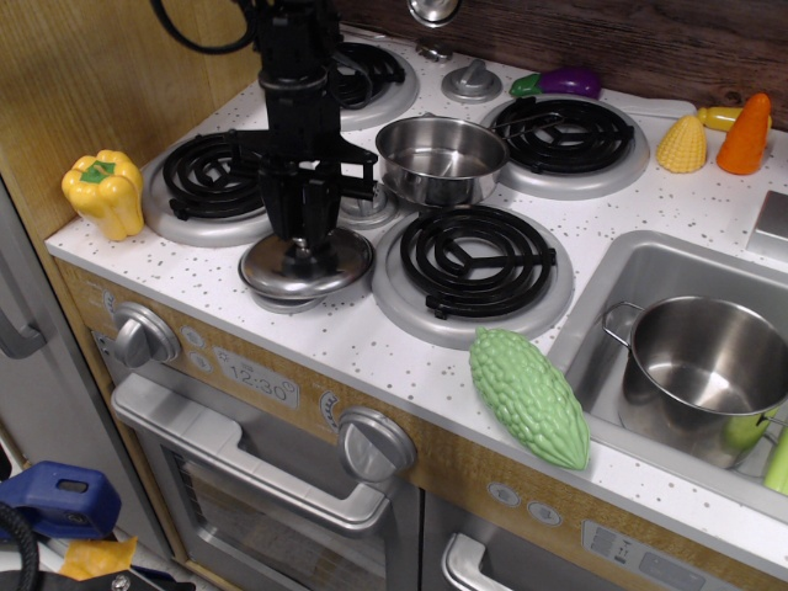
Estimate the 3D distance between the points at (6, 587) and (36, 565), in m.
0.01
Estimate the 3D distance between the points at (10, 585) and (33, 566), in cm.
0.9
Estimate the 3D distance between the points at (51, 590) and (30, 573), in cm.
1.1
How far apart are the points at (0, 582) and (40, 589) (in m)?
0.01
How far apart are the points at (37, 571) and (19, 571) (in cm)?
0.6
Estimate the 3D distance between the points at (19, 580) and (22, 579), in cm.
0.1
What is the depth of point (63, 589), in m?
0.25
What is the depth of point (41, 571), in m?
0.26
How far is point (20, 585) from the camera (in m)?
0.25
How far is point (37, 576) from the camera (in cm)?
25.5
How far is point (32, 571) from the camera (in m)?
0.26
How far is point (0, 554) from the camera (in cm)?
26.1
